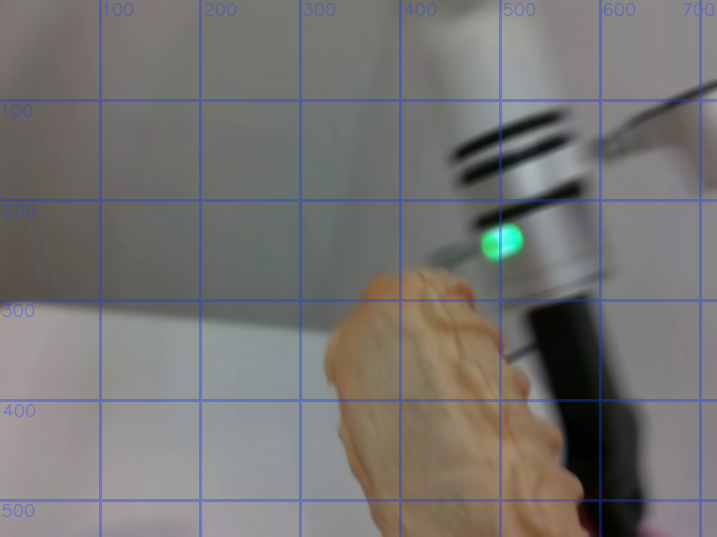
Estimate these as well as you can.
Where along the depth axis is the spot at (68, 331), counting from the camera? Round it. approximately 0.69 metres
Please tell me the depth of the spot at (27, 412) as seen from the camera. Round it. approximately 0.57 metres
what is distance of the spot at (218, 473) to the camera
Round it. approximately 0.56 metres
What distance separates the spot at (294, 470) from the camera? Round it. approximately 0.59 metres
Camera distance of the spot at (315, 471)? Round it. approximately 0.59 metres
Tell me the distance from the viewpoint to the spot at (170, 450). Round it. approximately 0.57 metres
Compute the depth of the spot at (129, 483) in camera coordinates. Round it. approximately 0.52 metres
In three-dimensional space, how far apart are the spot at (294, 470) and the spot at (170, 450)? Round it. approximately 0.11 metres
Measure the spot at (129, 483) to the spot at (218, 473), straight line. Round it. approximately 0.07 metres
